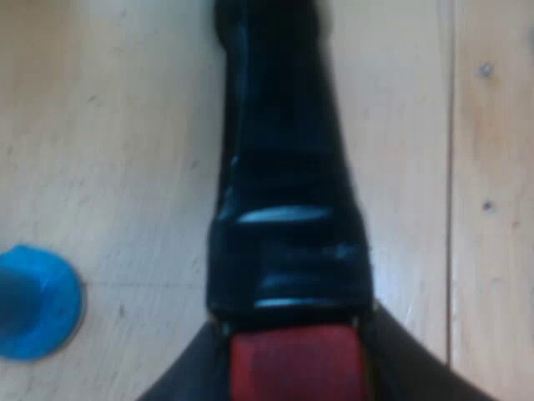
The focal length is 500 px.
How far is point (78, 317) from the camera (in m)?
0.232
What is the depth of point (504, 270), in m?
0.231
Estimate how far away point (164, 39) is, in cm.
27.4
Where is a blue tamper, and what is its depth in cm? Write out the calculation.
Location: (42, 291)
Endpoints: (42, 250), (42, 356)
Apparent span = 356 - 250 = 106 px
Physical span ≈ 4.6 cm
Distance = focal length · physical span / apparent span = 500 · 4.6 / 106 = 21.7 cm
